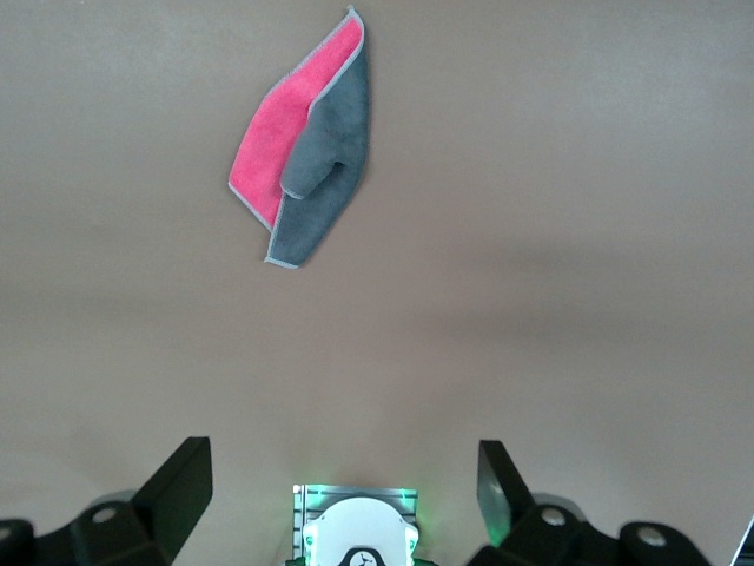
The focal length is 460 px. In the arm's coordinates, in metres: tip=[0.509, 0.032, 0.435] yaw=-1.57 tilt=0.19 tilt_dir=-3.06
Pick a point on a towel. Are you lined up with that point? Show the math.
Towel: pixel (299, 162)
Where the gripper would land: (361, 226)
Offset right in the picture ≈ -0.069 m
Offset up in the picture ≈ 0.082 m
Picture right, in the arm's axes = (cos(yaw), sin(yaw)) = (cos(-1.57), sin(-1.57)) = (0.001, -1.000)
Picture up, in the arm's axes = (-sin(yaw), cos(yaw)) = (1.000, 0.001)
Move = offset right × picture right + offset up × picture up = -0.069 × (0.001, -1.000) + 0.082 × (1.000, 0.001) = (0.082, 0.069) m
Target = tip + move = (0.509, 0.032) + (0.082, 0.069) = (0.591, 0.101) m
Distance to move = √(0.082² + 0.069²) = 0.107 m
Lined up (within 0.02 m)? 0.107 ≥ 0.02, so no
